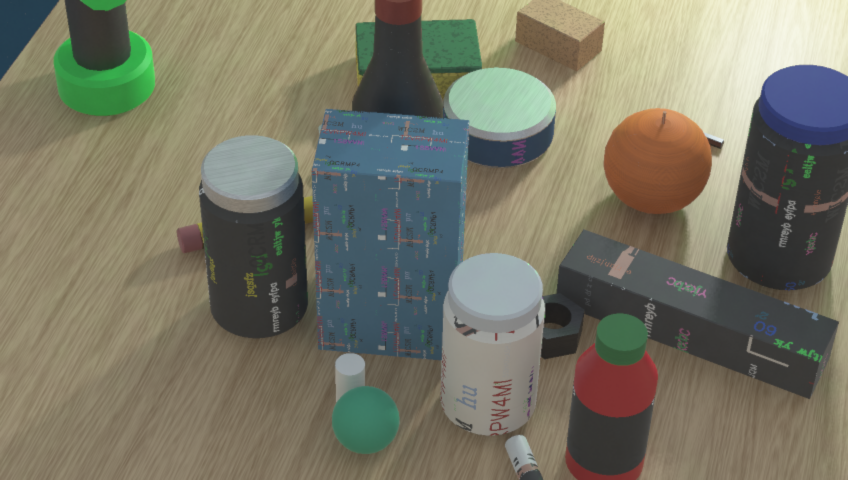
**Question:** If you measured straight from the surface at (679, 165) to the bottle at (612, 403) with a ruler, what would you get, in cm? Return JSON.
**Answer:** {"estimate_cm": 25.2}

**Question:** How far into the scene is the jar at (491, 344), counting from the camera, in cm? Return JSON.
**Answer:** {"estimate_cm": 104.9}

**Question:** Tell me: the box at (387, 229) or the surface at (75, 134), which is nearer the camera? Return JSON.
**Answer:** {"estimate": "box at (387, 229)"}

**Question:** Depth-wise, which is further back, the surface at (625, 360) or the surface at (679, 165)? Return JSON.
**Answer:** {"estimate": "surface at (679, 165)"}

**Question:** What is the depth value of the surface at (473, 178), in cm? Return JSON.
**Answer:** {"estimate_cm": 129.4}

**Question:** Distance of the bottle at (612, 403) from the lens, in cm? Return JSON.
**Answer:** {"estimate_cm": 102.9}

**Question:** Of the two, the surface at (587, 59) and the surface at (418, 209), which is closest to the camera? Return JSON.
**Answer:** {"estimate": "surface at (418, 209)"}

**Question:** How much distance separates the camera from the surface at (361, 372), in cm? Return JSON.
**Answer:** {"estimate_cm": 110.1}

